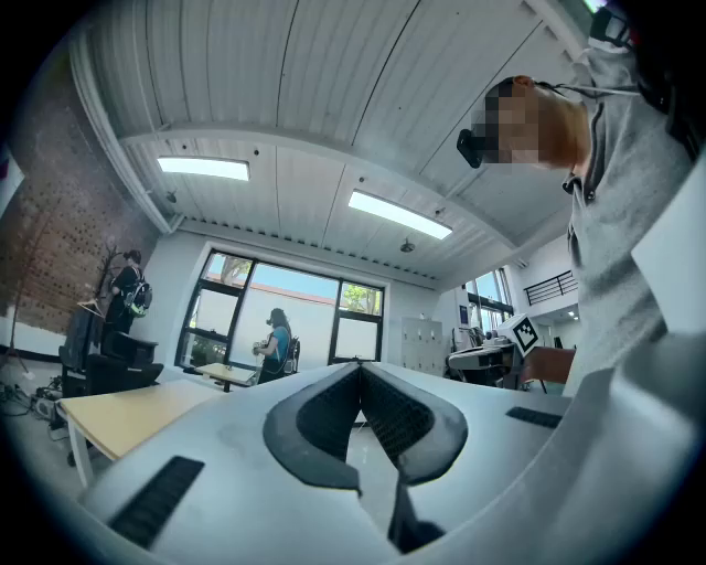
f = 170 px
In camera coordinates, point <250, 351> has a depth of 234 cm.
Of point <480, 323> and point <316, 363>, the one sitting further away is point <480, 323>.
Point <330, 168> sits 152 cm from the camera.
The distance of point <330, 168> from point <236, 288> is about 247 cm.
The picture puts point <249, 365> at a depth of 226 cm.
